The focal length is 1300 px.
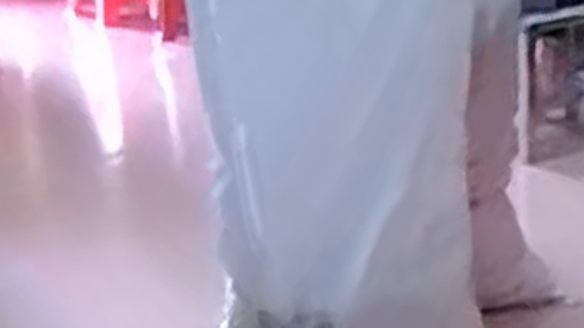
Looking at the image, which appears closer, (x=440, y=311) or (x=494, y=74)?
(x=440, y=311)

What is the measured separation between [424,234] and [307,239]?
0.17 meters

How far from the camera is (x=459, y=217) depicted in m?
1.86

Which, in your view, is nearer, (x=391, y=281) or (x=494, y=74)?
(x=391, y=281)

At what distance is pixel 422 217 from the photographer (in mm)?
1846

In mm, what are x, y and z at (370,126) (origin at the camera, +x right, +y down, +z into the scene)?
(110, -53, 1835)

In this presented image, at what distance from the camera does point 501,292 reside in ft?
7.01

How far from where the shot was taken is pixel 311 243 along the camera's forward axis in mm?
1850

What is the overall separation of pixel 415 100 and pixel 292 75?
7.02 inches

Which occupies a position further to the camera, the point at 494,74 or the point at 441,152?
the point at 494,74

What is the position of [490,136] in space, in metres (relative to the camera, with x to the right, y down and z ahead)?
(0.319, -0.044, 2.111)

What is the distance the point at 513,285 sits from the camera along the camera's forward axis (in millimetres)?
2149

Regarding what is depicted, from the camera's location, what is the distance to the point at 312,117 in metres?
1.84

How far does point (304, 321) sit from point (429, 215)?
0.765ft

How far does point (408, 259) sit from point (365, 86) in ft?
0.83

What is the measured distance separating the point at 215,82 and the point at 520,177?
108.3 cm

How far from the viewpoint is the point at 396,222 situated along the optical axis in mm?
1843

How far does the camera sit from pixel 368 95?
1.83 metres

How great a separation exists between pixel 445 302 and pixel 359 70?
1.152ft

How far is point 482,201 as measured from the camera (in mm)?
2050

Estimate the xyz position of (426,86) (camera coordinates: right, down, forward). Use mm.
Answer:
(189, -110, 1844)
